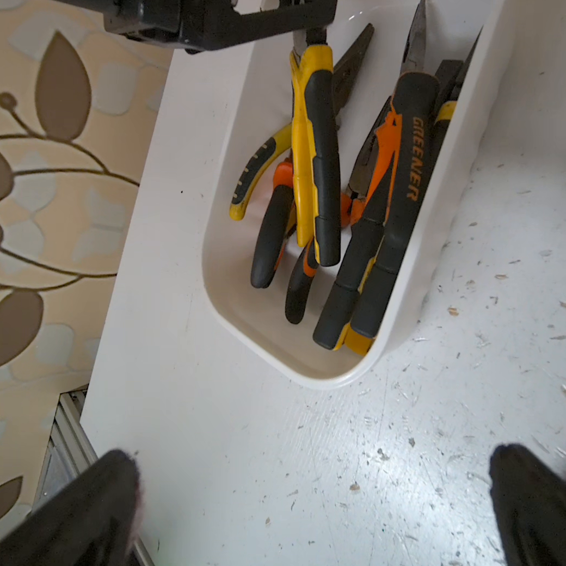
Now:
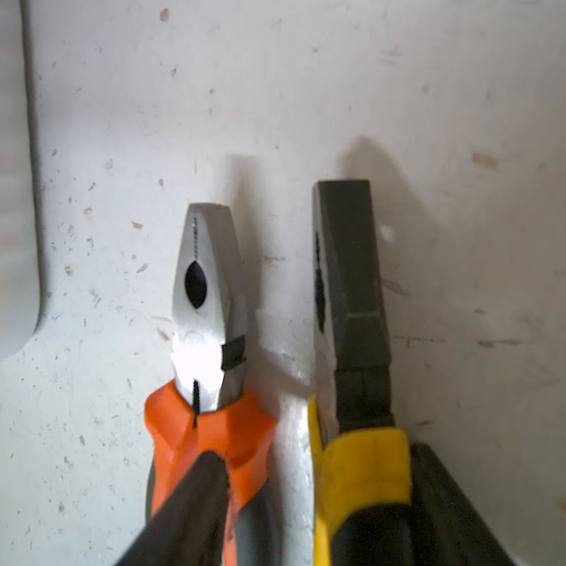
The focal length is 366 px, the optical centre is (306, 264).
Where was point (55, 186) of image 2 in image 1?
[475, 247]
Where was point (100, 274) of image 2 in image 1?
[510, 324]
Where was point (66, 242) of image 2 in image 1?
[473, 290]
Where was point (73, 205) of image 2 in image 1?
[495, 266]
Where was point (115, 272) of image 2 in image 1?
[532, 328]
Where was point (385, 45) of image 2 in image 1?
out of view
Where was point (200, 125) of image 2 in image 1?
out of view
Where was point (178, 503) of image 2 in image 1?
on the gripper
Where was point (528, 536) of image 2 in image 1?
out of view
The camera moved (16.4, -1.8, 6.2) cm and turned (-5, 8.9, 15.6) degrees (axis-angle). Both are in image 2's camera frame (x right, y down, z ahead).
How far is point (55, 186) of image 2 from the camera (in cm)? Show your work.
Same point in image 1: (475, 247)
Lens distortion: small
Corrected for the turn = (475, 247) rotated by (5, -8.9, -15.6) degrees = (398, 181)
Parallax in x = 398 - 55 = 343 px
Pixels from centre = 398 - 306 = 92 px
Depth = (focal length * move right - pixels from centre * move ahead) / parallax = (366 * 16.4 - 92 * 6.2) / 343 = (6002.4 - 570.4) / 343 = 5432 / 343 = 15.8 cm
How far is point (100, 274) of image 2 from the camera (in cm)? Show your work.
Same point in image 1: (510, 324)
Lens distortion: small
Corrected for the turn = (510, 324) rotated by (5, -8.9, -15.6) degrees = (444, 244)
Parallax in x = 444 - 100 = 344 px
Pixels from centre = 444 - 306 = 138 px
Depth = (focal length * move right - pixels from centre * move ahead) / parallax = (366 * 16.4 - 138 * 6.2) / 344 = (6002.4 - 855.6) / 344 = 5146.8 / 344 = 15.0 cm
